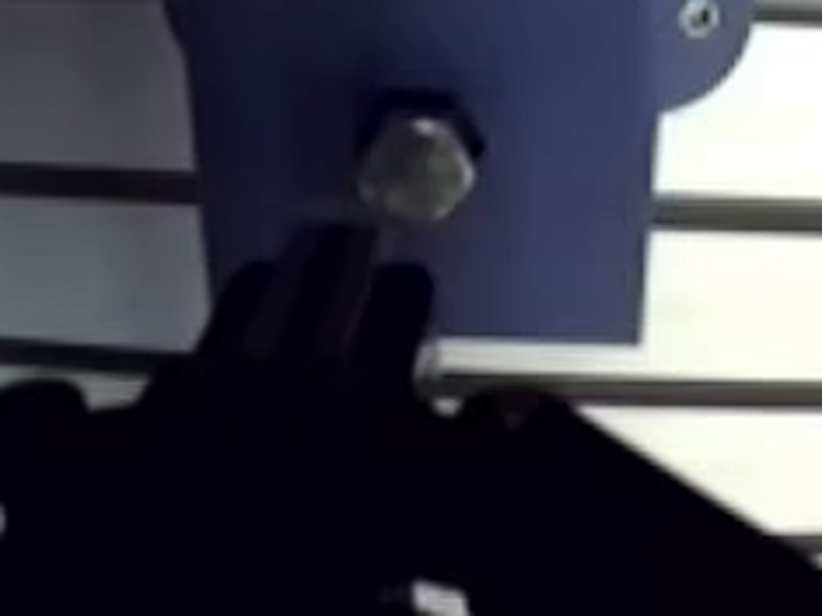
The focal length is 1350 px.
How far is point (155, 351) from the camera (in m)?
0.32
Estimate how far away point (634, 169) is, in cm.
21.0
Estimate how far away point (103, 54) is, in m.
0.28
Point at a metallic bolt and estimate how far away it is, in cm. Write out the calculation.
Pixel: (417, 169)
Endpoints: (362, 168), (473, 168)
Size in the image = 473 - 362 = 111 px
Actual size: about 1.7 cm
Depth = focal length * actual size / size in the image = 1350 * 1.7 / 111 = 20.7 cm
